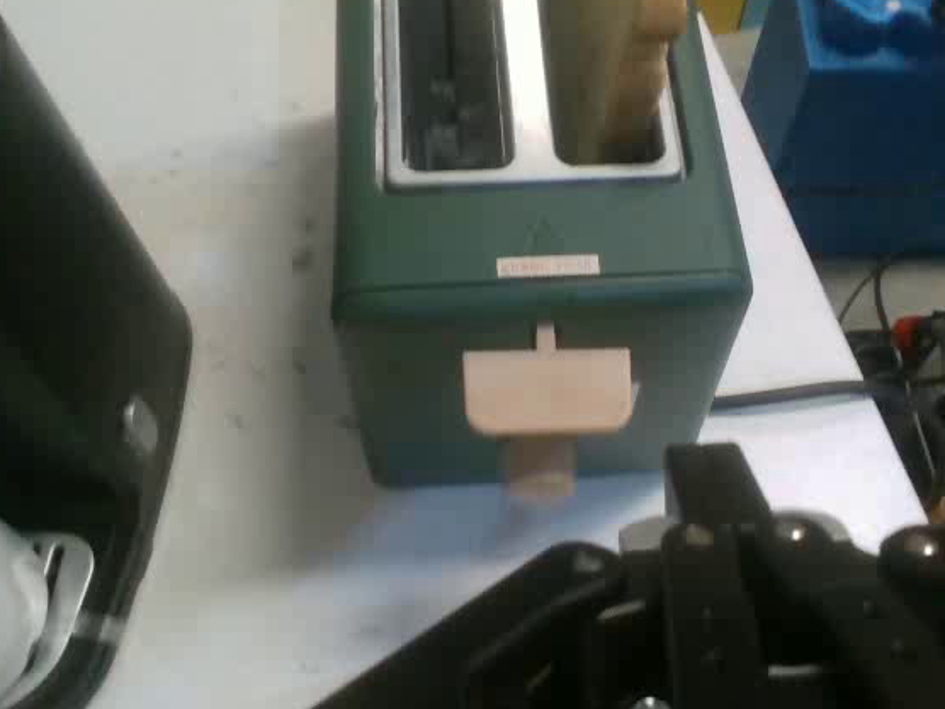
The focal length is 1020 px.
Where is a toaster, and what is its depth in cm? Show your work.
Pixel: (541, 266)
Opposite edges: (339, 205), (733, 205)
Apparent size = 733 - 339 = 394 px
Real size ≈ 12.3 cm
Distance from the camera = focal length · real size / apparent size = 1020 · 12.3 / 394 = 31.8 cm
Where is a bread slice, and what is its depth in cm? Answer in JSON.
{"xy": [624, 11], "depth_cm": 32.6}
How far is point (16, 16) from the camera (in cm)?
56.2
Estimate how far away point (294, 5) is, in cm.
57.4
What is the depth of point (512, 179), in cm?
32.2
